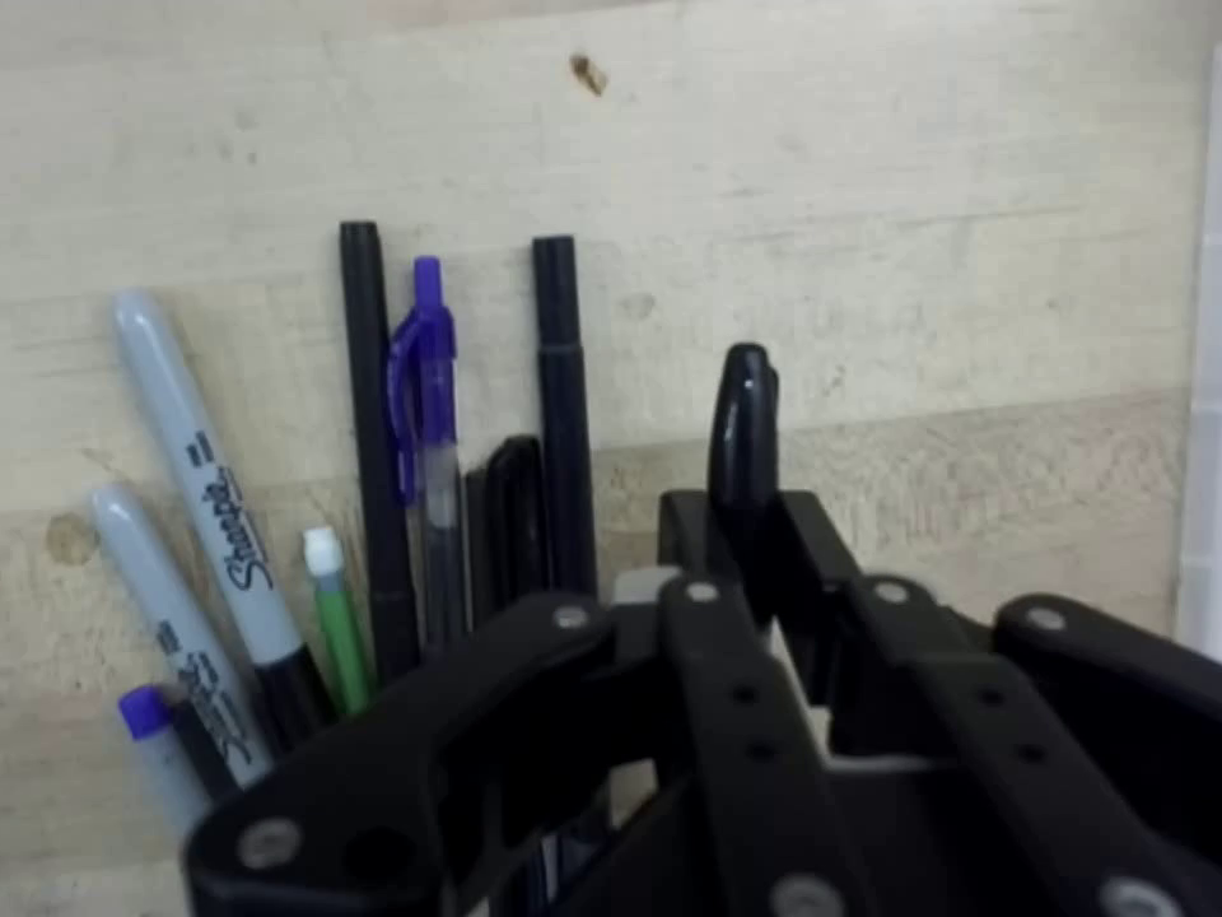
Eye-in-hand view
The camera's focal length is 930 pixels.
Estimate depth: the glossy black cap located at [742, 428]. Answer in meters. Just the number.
0.155
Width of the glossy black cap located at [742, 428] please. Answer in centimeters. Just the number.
1.1
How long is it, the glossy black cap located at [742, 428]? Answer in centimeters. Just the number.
3.3
